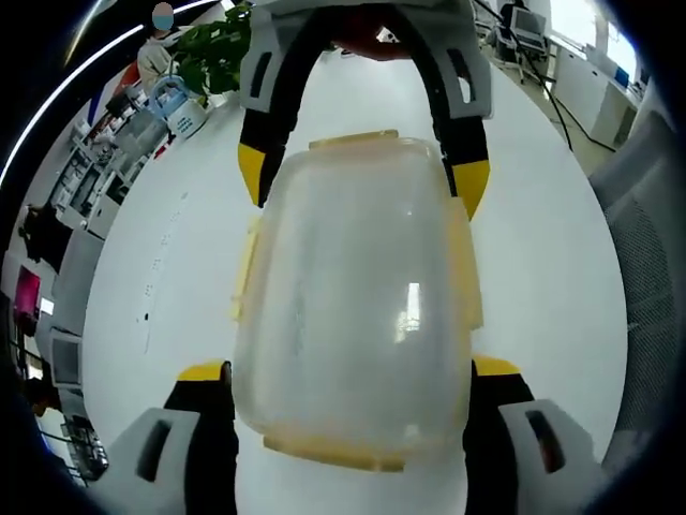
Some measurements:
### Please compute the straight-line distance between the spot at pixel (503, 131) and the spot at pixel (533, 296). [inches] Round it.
Roughly 8in in a straight line.

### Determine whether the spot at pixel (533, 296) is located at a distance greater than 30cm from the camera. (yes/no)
No

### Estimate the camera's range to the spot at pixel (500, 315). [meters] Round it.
I'd estimate 0.13m.

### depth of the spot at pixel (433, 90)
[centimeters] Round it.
Close to 8cm.

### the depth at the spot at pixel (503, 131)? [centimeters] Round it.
20cm from the camera.

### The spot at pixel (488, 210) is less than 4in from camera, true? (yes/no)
No

